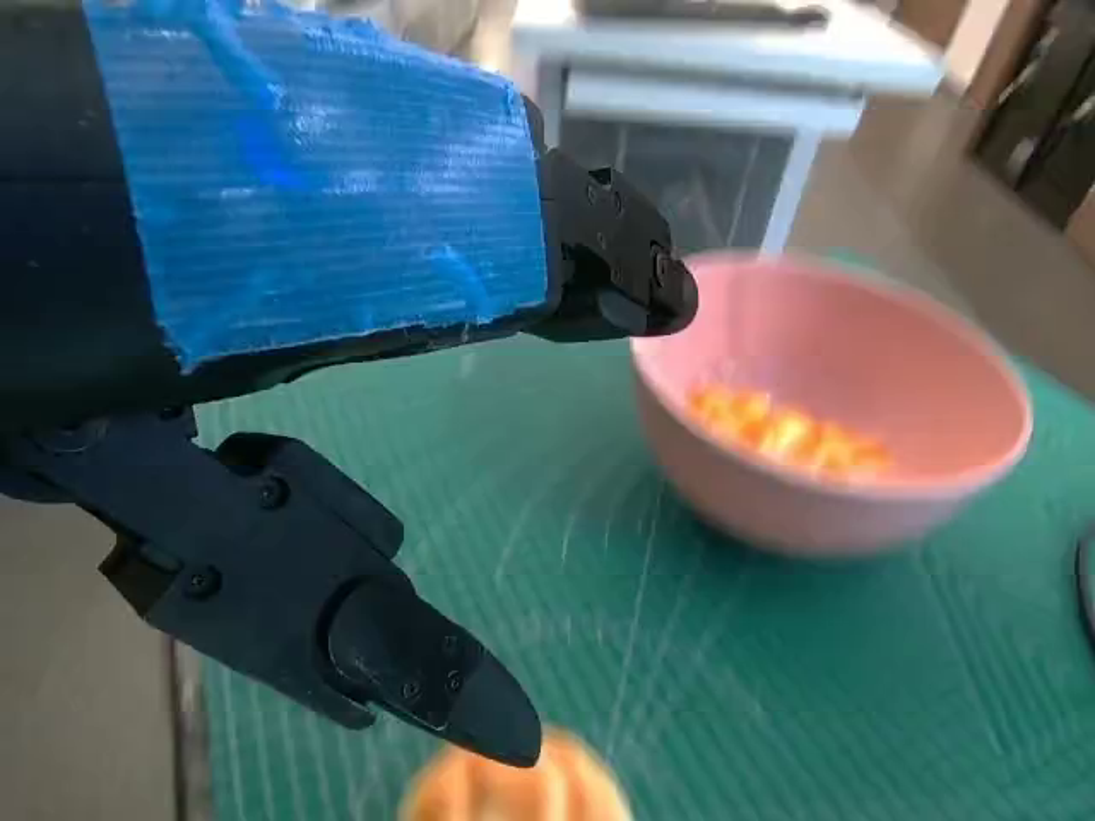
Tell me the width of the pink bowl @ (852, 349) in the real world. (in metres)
approximately 0.166 m
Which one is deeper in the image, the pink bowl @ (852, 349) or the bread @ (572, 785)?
the pink bowl
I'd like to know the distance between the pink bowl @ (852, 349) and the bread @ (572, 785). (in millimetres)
approximately 315 mm
